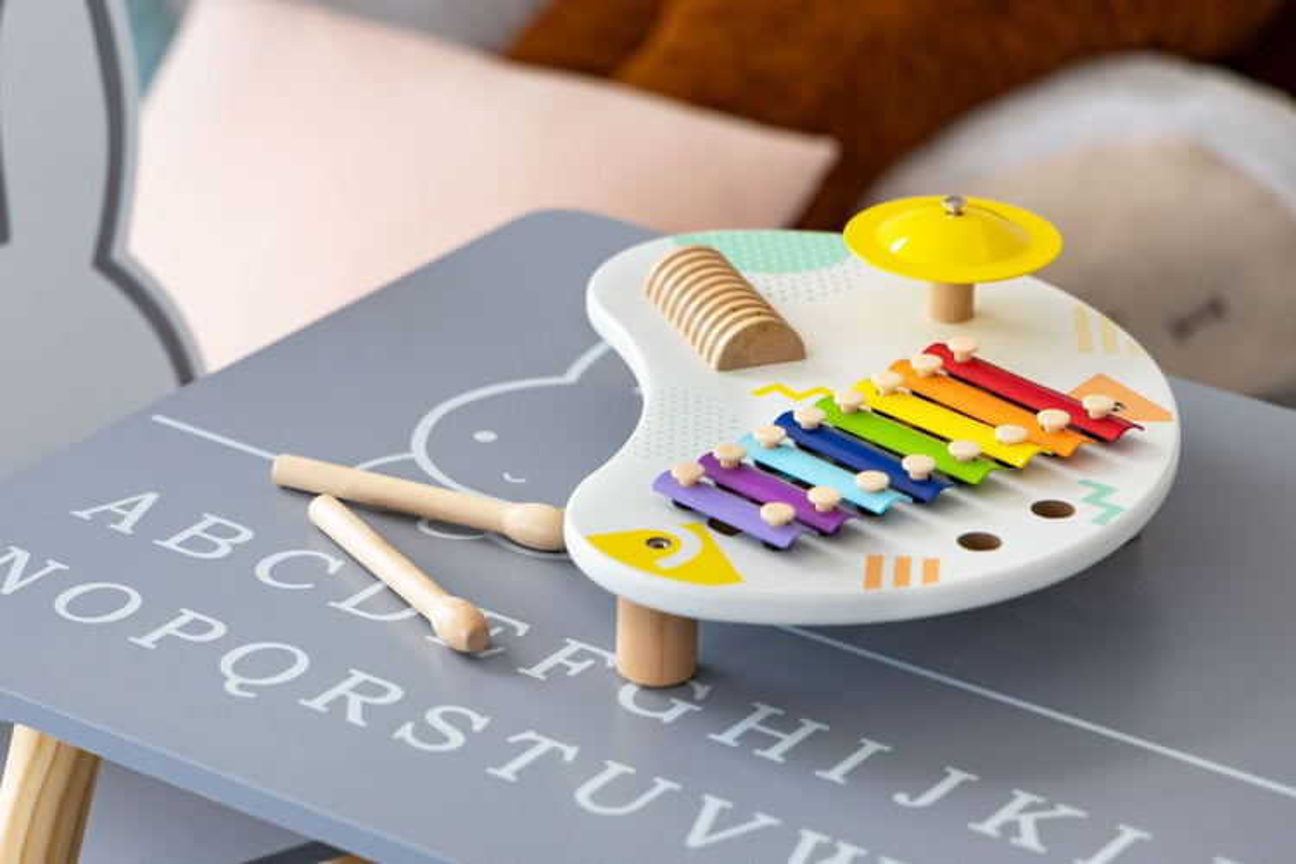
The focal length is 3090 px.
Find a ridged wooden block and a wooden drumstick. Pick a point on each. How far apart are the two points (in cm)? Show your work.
Ridged wooden block: at (721, 311), depth ≈ 144.9 cm
Wooden drumstick: at (425, 501), depth ≈ 140.5 cm
Gap in the image plane ≈ 16.1 cm
Depth gap = 144.9 − 140.5 = 4.4 cm
Distance = √(gap in the image plane² + depth gap²) = √(16.1² + 4.4²) = 16.7 cm
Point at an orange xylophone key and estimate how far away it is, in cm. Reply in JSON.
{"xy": [987, 408], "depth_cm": 139.8}
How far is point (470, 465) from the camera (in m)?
1.462
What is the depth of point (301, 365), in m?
1.560
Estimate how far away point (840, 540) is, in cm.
130.2
